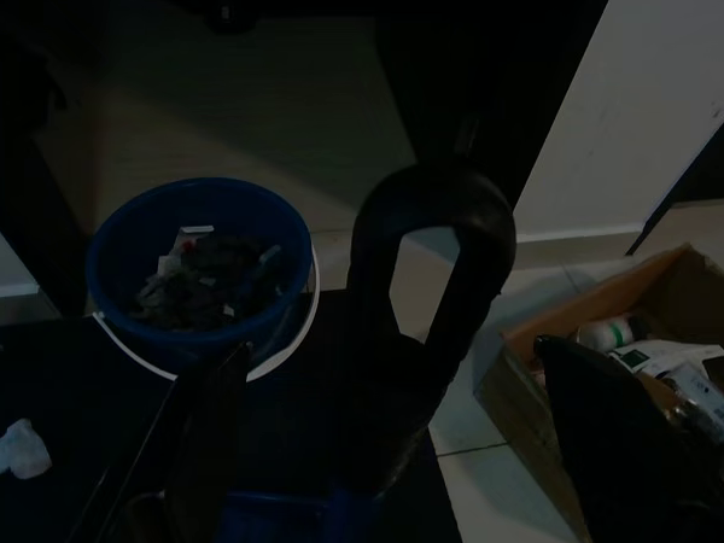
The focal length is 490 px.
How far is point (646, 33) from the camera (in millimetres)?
569

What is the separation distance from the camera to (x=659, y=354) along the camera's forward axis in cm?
70.1

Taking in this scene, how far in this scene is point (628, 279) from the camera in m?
0.727

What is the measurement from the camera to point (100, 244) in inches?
21.48

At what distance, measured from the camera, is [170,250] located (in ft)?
2.133

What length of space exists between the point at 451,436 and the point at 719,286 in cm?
46.1

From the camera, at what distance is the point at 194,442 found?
0.076 m

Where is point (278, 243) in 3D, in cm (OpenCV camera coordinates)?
(-10.8, -3.7, 62.8)

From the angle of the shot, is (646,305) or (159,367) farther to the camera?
(646,305)

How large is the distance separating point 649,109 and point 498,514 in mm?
561

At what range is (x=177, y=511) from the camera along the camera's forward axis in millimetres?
69

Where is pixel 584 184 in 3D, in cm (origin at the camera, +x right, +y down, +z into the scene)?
(33.7, -13.3, 74.8)

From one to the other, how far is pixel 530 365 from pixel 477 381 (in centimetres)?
8.3

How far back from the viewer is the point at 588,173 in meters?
0.731

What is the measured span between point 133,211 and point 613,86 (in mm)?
611

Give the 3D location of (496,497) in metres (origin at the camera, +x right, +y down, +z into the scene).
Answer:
(0.170, 0.286, 0.626)

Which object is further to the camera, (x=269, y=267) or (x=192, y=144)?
(x=192, y=144)

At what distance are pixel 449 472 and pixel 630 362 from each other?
0.293 m

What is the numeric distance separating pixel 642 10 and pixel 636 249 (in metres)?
0.465

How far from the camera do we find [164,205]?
614 mm

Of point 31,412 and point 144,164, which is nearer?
point 31,412
